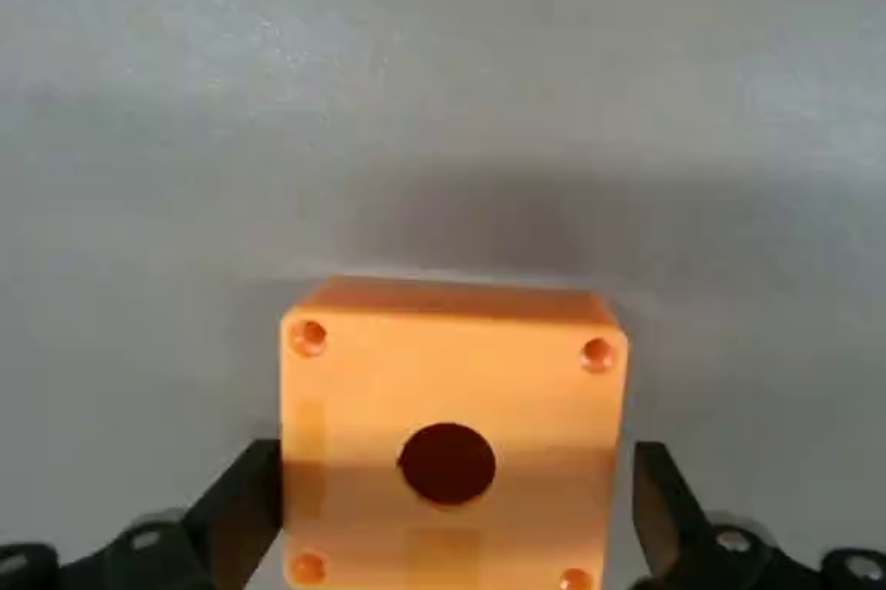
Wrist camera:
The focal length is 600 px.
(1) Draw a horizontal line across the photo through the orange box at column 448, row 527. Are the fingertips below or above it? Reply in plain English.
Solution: In the photo, the fingertips are above the orange box at column 448, row 527.
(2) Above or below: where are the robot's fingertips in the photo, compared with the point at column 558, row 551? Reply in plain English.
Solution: The robot's fingertips appear above the point at column 558, row 551 in the photo.
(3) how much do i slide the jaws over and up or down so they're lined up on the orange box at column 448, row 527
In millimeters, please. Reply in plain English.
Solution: The lateral and vertical move bringing the gripper in line with the orange box is 2 mm to the left and 10 mm down.
